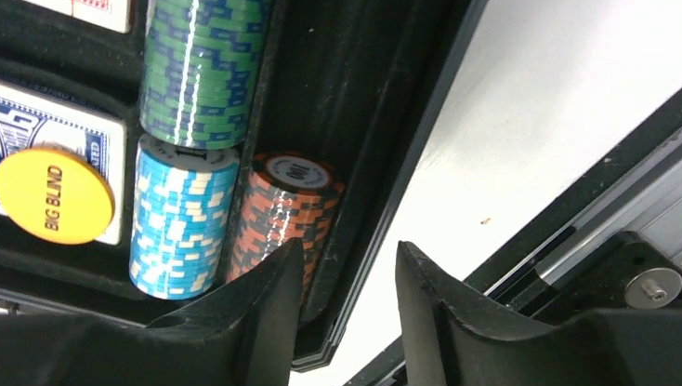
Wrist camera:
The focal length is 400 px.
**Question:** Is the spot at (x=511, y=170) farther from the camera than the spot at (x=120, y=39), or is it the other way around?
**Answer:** the spot at (x=511, y=170)

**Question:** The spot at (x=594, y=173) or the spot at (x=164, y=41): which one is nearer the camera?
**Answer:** the spot at (x=164, y=41)

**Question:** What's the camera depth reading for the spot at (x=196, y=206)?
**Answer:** 16.4 centimeters

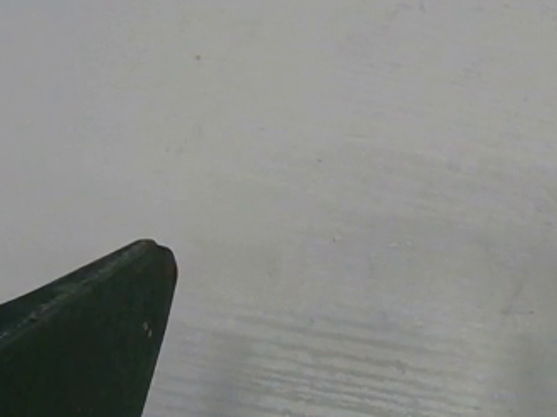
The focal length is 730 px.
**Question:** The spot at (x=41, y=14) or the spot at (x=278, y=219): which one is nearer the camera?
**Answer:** the spot at (x=278, y=219)

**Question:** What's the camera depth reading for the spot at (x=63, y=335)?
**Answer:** 11.1 centimeters

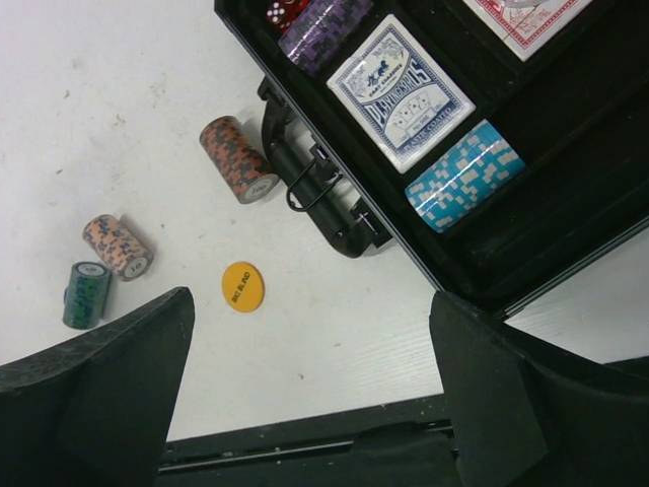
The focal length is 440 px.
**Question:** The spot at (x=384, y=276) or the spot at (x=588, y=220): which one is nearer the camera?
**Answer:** the spot at (x=588, y=220)

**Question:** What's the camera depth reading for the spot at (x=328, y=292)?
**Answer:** 37.7 centimeters

